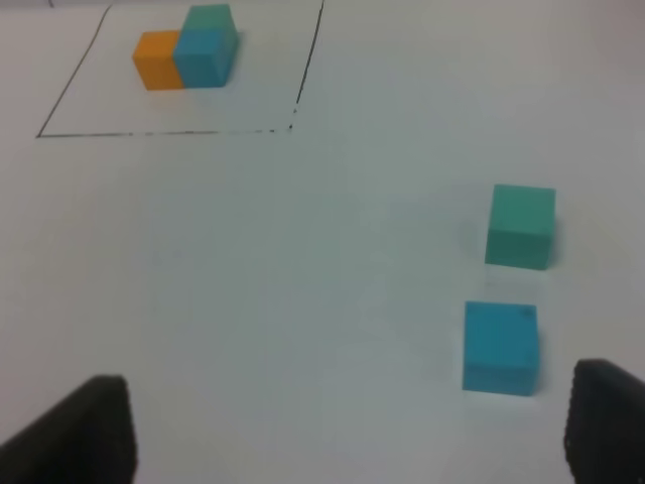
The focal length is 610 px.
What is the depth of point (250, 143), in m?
0.53
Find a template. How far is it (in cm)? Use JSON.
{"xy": [188, 48], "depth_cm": 55.9}
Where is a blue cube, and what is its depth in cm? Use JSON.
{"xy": [501, 346], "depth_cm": 34.9}
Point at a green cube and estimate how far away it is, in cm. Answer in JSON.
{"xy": [521, 227], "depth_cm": 39.3}
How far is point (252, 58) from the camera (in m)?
0.61
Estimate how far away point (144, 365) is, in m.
0.41
